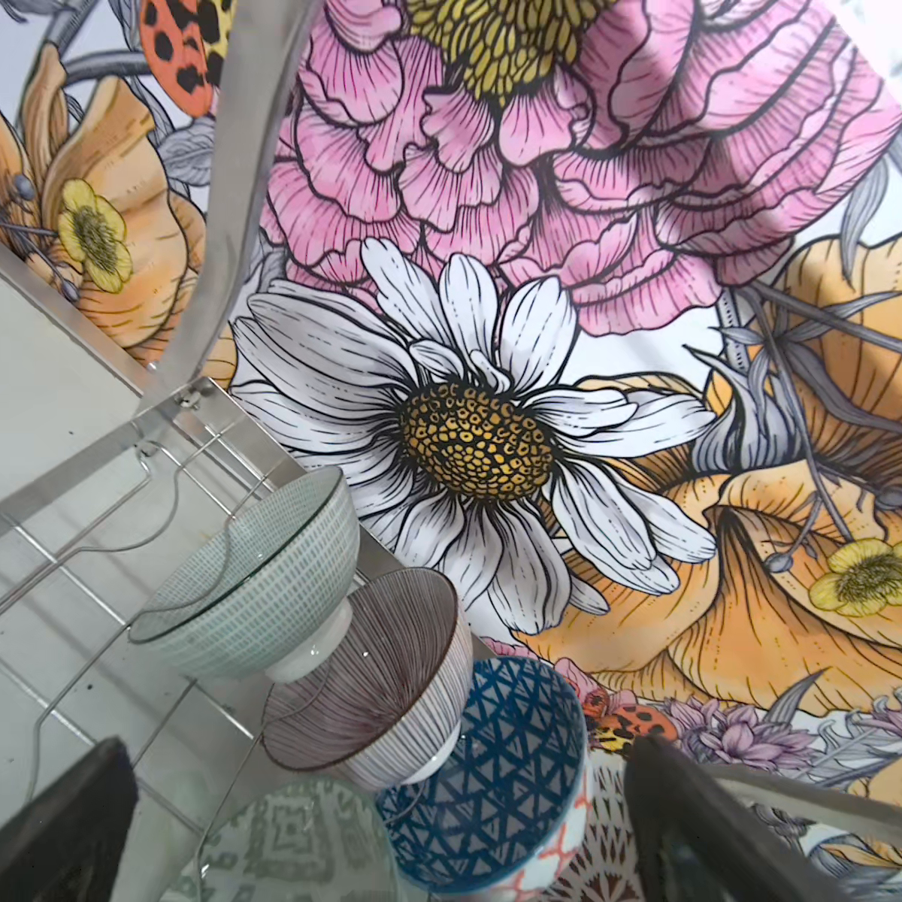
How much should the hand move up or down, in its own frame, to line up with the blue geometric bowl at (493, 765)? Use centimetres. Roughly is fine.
18 down
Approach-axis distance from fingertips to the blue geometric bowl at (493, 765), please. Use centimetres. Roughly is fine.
12
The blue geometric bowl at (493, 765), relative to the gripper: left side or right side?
right
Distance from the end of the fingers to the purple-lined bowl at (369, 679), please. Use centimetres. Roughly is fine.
19
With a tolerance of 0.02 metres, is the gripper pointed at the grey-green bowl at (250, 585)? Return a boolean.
false
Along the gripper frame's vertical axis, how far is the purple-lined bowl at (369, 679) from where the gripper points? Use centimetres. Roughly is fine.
13 down
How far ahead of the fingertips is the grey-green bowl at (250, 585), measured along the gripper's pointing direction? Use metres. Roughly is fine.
0.08
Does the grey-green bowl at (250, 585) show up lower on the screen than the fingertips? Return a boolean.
false
